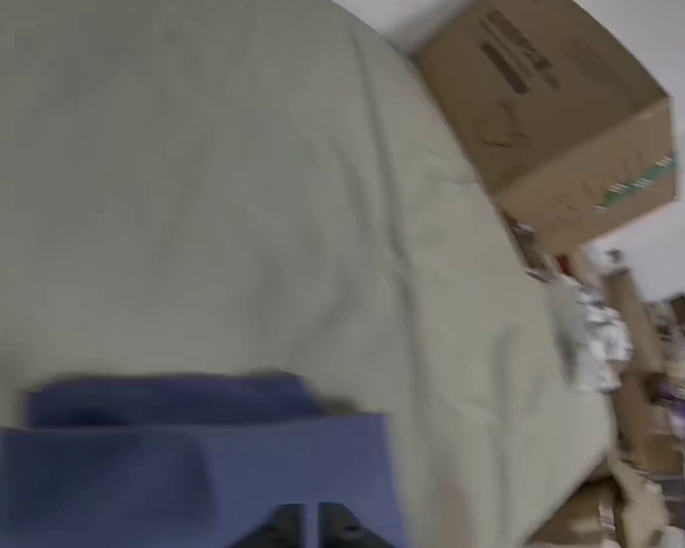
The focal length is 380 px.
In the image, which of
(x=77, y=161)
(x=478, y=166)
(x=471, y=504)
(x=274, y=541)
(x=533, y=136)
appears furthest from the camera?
(x=478, y=166)

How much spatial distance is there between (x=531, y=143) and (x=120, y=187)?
82.1cm

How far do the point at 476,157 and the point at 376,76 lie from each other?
0.322m

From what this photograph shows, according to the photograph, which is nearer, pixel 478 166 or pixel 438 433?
pixel 438 433

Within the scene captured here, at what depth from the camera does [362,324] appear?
30.1 centimetres

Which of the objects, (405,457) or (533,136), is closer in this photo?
(405,457)

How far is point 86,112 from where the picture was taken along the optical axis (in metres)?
0.217

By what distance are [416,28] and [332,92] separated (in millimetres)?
753

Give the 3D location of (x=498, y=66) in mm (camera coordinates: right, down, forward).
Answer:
(399, -549, 844)

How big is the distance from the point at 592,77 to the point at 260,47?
0.708 meters

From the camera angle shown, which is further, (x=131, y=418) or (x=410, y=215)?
(x=410, y=215)

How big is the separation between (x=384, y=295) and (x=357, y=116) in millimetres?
291

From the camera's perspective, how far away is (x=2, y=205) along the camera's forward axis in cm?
15.2

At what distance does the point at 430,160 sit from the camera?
0.626 meters

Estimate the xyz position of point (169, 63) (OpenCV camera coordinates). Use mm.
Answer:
(-153, -206, 300)

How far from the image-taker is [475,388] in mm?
384

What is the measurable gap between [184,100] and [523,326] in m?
0.580

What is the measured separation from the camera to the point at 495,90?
0.844m

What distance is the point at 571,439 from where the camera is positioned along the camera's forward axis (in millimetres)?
568

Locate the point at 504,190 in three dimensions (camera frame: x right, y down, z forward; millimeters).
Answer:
(361, -199, 796)

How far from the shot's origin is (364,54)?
722mm

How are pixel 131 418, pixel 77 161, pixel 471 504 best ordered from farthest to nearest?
pixel 471 504 → pixel 77 161 → pixel 131 418

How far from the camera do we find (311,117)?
1.353 feet
